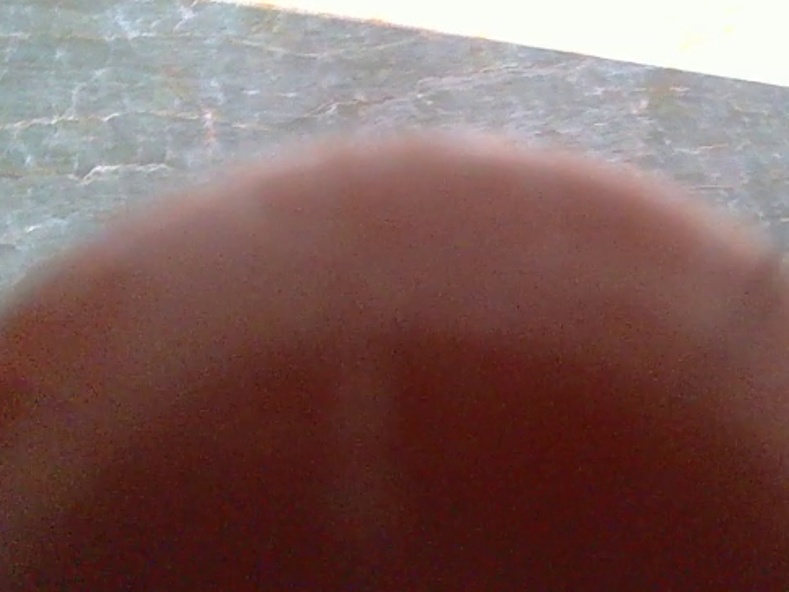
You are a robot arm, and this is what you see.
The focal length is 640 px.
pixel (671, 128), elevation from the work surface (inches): 0.0
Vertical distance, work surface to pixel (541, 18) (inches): 0.7
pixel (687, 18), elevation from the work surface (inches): 1.4
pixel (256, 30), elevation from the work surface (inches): 0.0
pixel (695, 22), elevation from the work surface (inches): 1.4
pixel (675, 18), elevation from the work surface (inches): 1.4
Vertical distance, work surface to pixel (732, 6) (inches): 2.0
